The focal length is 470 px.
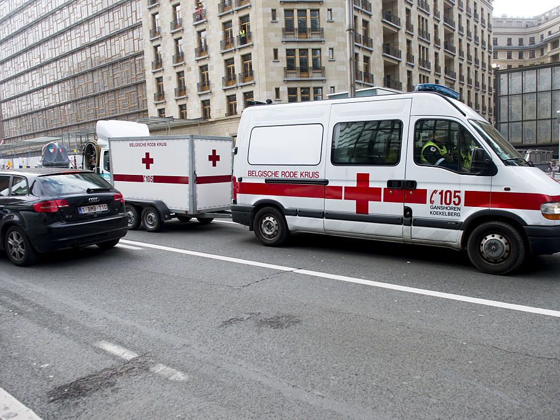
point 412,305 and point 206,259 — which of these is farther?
point 206,259

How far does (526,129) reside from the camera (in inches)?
1494

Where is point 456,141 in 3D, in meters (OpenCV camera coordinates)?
(2.48, -0.95, 6.55)

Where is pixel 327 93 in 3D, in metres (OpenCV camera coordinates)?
(4.08, -9.98, 40.29)

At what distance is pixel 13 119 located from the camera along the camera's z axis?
7433 cm

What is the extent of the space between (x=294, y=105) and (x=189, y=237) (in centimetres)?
370

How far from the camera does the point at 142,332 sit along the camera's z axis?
446 centimetres

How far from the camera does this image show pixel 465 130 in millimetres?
6462

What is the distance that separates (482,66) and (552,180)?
232ft

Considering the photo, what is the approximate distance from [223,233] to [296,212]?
2.71 meters

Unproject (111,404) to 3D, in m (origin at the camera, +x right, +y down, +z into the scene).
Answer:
(-1.13, 1.31, 3.17)

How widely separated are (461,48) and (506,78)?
87.2 feet

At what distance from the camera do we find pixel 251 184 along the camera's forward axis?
8.83 m

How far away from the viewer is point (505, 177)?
6.17 metres

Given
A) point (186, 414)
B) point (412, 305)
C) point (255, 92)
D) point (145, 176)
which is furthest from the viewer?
point (255, 92)

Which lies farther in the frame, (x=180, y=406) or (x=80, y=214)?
(x=80, y=214)

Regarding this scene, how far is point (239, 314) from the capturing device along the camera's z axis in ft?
16.1

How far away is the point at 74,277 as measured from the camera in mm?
6737

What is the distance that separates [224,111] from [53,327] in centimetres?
4007

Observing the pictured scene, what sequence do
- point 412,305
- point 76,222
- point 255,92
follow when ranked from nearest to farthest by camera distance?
point 412,305 < point 76,222 < point 255,92

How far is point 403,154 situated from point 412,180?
0.41 meters

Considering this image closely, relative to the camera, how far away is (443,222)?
670 cm

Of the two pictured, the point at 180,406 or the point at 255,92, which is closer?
the point at 180,406
